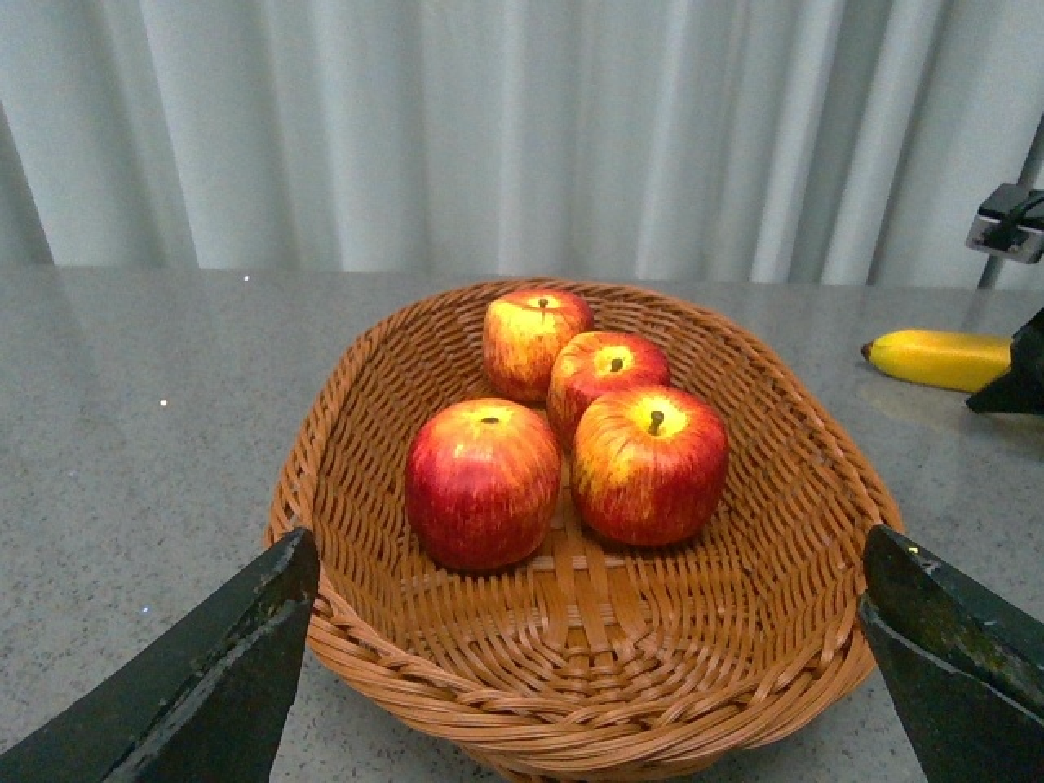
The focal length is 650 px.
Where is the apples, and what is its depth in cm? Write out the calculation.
Position in the image: (648, 464)
Edges: (650, 385), (650, 547)
Span in the image = 547 - 385 = 162 px
Physical span: about 7.2 cm
Depth = focal length * physical span / span in the image = 650 * 7.2 / 162 = 28.9 cm
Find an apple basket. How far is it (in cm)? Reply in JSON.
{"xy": [586, 720], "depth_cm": 16.5}
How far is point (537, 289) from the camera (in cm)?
42.4
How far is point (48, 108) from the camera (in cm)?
59.9
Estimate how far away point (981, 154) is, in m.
0.605
